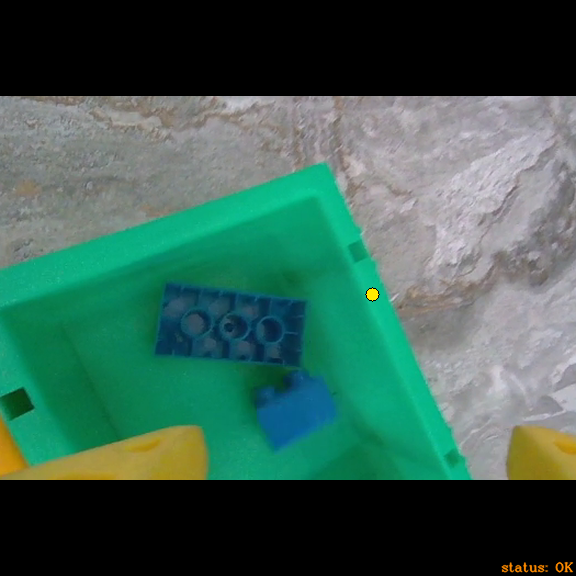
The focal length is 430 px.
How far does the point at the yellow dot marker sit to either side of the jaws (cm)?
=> right 0.6
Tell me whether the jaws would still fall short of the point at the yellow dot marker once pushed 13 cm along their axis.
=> no
